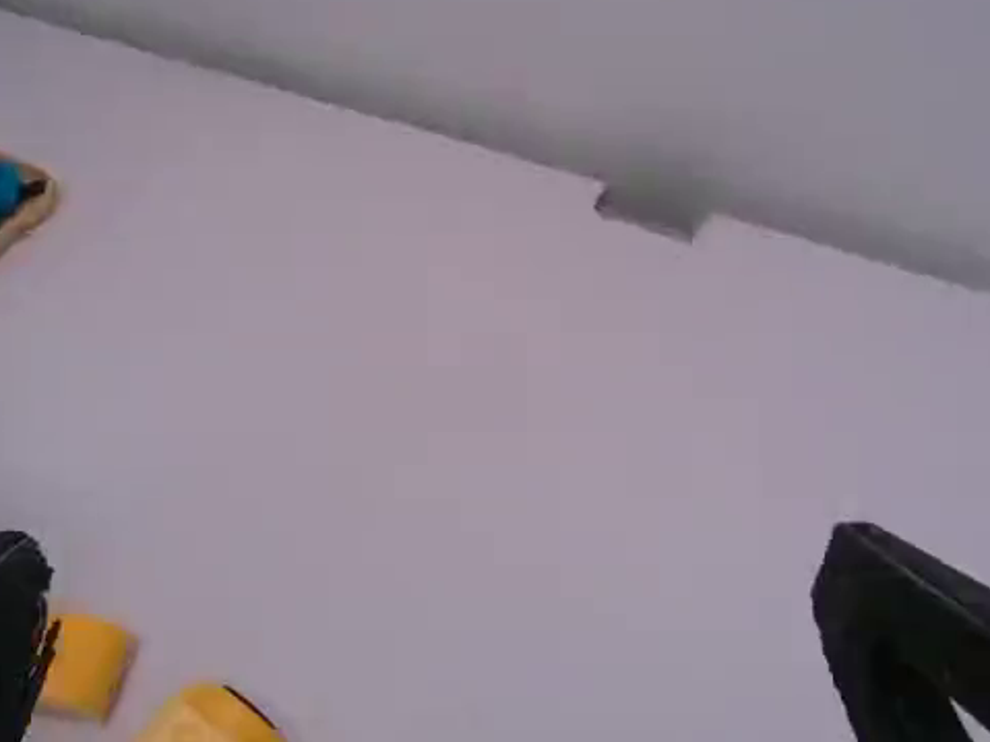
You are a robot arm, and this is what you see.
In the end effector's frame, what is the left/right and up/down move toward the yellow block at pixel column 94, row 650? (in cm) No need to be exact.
left by 13, then down by 19
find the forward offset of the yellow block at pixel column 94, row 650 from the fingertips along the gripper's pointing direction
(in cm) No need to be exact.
15
